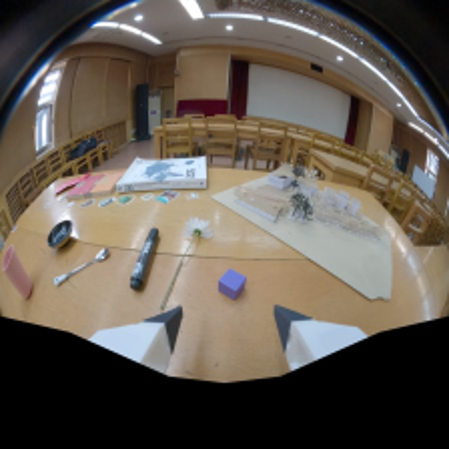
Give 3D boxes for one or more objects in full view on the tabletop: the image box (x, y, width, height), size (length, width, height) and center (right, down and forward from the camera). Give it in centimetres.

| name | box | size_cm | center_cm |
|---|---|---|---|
| purple cube | [218, 269, 29, 30] | [3.1, 3.1, 2.8] | [1.2, 8.9, 24.3] |
| black marker | [130, 229, 28, 62] | [12.8, 2.0, 2.1] | [-13.3, 5.6, 27.6] |

